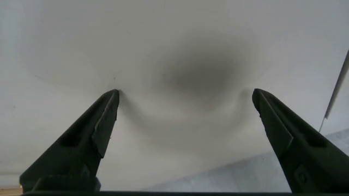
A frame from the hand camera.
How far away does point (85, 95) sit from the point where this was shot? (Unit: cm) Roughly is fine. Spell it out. thirteen centimetres
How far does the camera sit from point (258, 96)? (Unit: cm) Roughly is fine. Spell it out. twelve centimetres
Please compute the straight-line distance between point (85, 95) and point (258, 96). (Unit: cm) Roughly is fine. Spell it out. twelve centimetres
